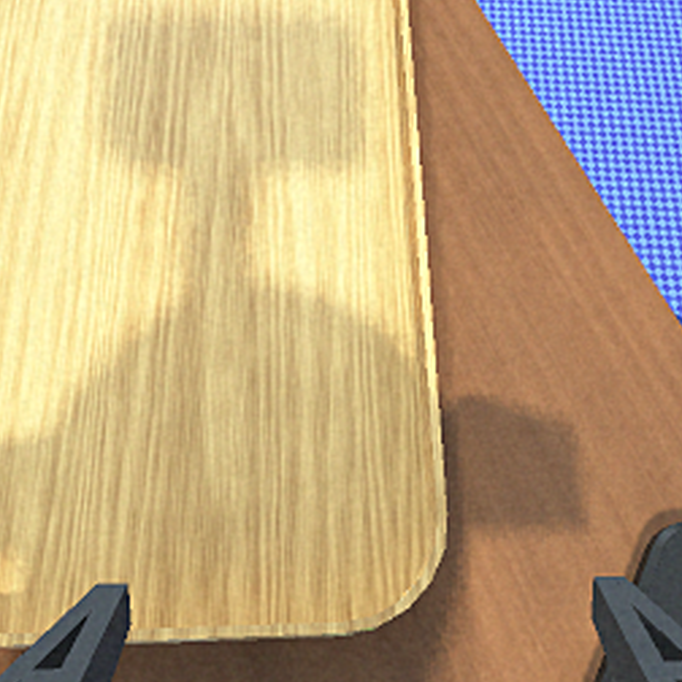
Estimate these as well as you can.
If I'm looking through this camera, how far away is the tray near (74, 258)? [centimeters]
about 21.3 cm

For the log: distance between the spot at (315, 228) and the tray near (74, 258)? [centimeters]
about 6.2 cm

what's the real distance the spot at (382, 594) to the spot at (85, 566)
[centimeters]
about 6.5 cm

Give me the depth of the spot at (144, 542). [centimeters]
about 18.9 cm

If you measured from the camera, would the spot at (315, 228) or the spot at (85, 566) be closer?
the spot at (85, 566)

